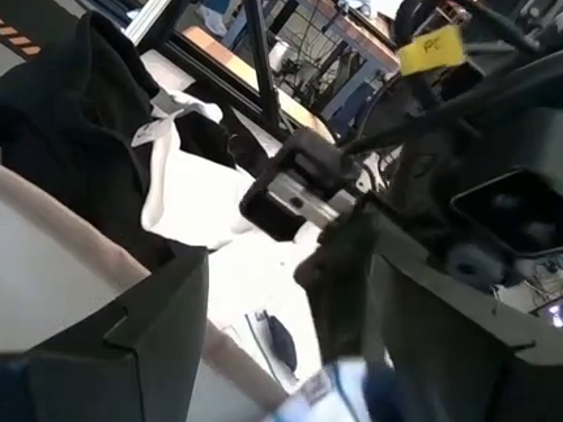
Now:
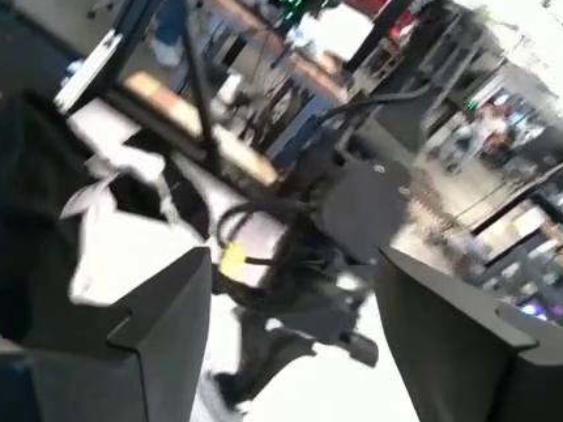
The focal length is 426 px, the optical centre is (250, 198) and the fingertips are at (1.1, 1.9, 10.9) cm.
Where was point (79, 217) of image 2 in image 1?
[149, 146]
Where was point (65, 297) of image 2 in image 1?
[135, 225]
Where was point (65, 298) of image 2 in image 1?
[135, 227]
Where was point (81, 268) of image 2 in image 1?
[150, 198]
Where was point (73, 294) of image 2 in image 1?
[143, 223]
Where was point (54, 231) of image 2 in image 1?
[124, 157]
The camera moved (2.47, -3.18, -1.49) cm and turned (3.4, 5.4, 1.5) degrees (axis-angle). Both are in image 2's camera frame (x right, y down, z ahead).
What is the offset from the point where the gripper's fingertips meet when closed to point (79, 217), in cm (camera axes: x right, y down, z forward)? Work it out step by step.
Same point in image 1: (149, 146)
Lens distortion: small
Without the rotation = (149, 146) rotated by (-3.4, -5.4, -1.5) degrees = (105, 174)
Disparity in y = 174 - 217 = -43 px
Pixels from centre = 174 - 198 = -24 px
Depth = (focal length * move down - pixels from centre * move ahead) / disparity = (426 * (-3.18) - (-24) * (-1.49)) / (-43) = (-1354.68 - 35.76) / (-43) = -1390.44 / (-43) = 32.3 cm
Right of the camera = (x - centre x) * depth / focal length = (79 - 250) * 32.3 / 426 = -13.0 cm
Down from the camera = (y - centre y) * depth / focal length = (217 - 198) * 32.3 / 426 = 1.4 cm
From the fingertips = (right, down, depth) - fingertips = (-13.0, 1.4, 32.3) - (1.1, 1.9, 10.9) = (-14.1, -0.5, 21.4) cm
Would the fingertips close on that exact spot? no
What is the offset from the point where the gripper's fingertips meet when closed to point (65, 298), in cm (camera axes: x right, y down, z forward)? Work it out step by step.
Same point in image 1: (135, 227)
Lens distortion: small
Without the rotation = (135, 227) rotated by (-3.4, -5.4, -1.5) degrees = (91, 257)
Disparity in y = 257 - 298 = -41 px
Pixels from centre = 257 - 198 = 59 px
Depth = (focal length * move down - pixels from centre * move ahead) / disparity = (426 * (-3.18) - 59 * (-1.49)) / (-41) = (-1354.68 - (-87.91)) / (-41) = -1266.77 / (-41) = 30.9 cm
Right of the camera = (x - centre x) * depth / focal length = (65 - 250) * 30.9 / 426 = -13.4 cm
Down from the camera = (y - centre y) * depth / focal length = (298 - 198) * 30.9 / 426 = 7.3 cm
From the fingertips = (right, down, depth) - fingertips = (-13.4, 7.3, 30.9) - (1.1, 1.9, 10.9) = (-14.5, 5.4, 20.0) cm
Would the fingertips close on that exact spot? no
